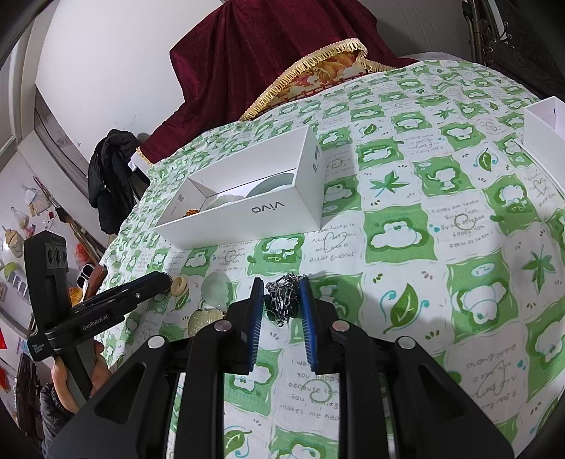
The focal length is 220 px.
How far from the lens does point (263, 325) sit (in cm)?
13.3

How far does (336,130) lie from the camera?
0.794 ft

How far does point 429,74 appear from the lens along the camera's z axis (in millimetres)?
241

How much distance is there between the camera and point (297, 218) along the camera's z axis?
0.16 meters

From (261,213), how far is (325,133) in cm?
15.8

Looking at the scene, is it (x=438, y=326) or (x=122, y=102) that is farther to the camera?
(x=122, y=102)

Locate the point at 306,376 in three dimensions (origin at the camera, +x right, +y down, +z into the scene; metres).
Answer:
(0.014, 0.079, 0.098)

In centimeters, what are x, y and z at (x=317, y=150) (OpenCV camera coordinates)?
(3.5, -7.7, 19.5)

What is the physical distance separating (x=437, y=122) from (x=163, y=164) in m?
0.69

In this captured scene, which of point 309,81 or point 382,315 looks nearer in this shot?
point 382,315

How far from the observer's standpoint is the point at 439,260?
9.9 centimetres

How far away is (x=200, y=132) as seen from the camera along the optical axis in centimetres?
49.7

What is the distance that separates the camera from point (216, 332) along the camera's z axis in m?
0.07

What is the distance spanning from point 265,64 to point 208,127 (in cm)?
21.9

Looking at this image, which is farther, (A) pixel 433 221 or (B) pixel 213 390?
(A) pixel 433 221

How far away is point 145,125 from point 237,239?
1100mm

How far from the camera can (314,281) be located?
137mm
